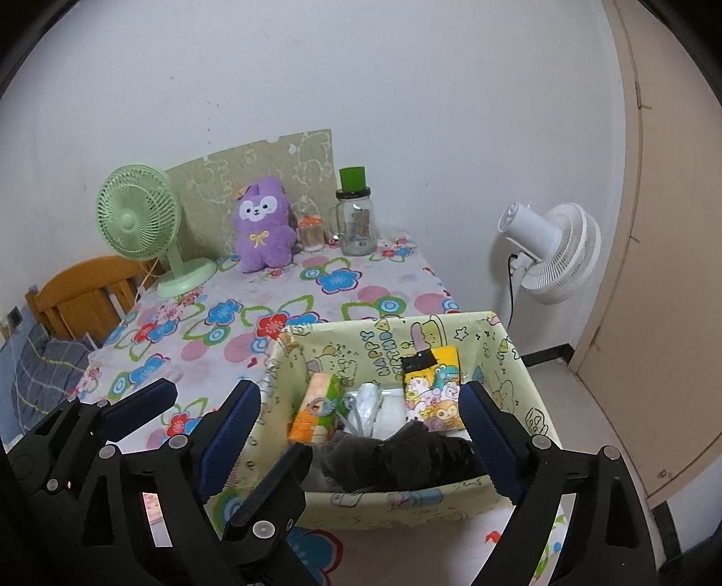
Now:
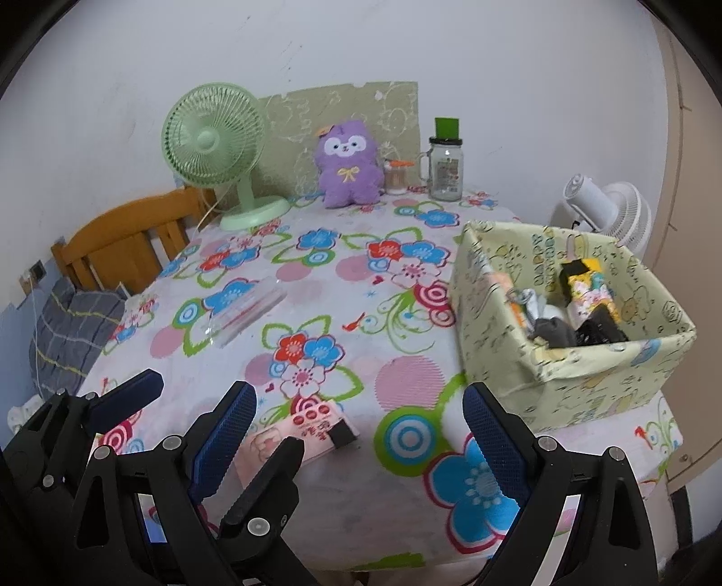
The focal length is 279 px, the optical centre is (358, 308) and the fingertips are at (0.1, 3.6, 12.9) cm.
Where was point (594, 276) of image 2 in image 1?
[441, 371]
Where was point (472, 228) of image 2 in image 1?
[288, 334]
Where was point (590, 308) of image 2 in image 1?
[424, 412]
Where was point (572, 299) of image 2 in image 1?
[406, 400]
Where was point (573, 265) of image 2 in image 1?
[417, 357]
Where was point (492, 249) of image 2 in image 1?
[318, 350]
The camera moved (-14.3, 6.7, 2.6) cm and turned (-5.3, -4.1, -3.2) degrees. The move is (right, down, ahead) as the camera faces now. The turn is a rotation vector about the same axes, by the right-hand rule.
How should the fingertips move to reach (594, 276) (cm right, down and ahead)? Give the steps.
In image 1: (441, 371)
Lens distortion: too large to triangulate
Depth ≈ 19.1 cm
Right of the camera ≈ 22.3 cm
Down from the camera ≈ -3.1 cm
Offset = (right, down, depth) - fingertips = (22.3, -3.1, 19.1) - (0.1, 3.6, 12.9) = (22.2, -6.7, 6.2) cm
Between the fingers? no
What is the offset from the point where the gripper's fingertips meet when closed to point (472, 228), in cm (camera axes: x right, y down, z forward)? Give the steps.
In image 1: (288, 334)
Lens distortion: too large to triangulate
Depth ≈ 21.7 cm
Right of the camera ≈ 9.7 cm
Down from the camera ≈ -6.9 cm
Offset = (right, down, depth) - fingertips = (9.7, -6.9, 21.7) - (0.1, 3.6, 12.9) = (9.6, -10.5, 8.8) cm
Between the fingers? no
